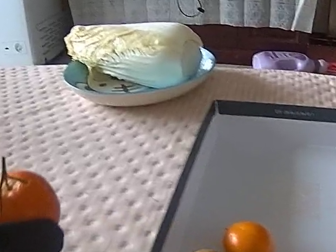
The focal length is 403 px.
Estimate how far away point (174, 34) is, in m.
0.47
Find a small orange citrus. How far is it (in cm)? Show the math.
Pixel: (248, 243)
Opposite edges: (223, 235), (274, 250)
Size in the image = √((274 − 223)² + (250 − 235)²) = 53 px
Actual size ≈ 3.5 cm
Depth = focal length × actual size / size in the image = 403 × 3.5 / 53 = 26.6 cm
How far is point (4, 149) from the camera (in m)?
0.41
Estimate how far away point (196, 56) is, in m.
0.50
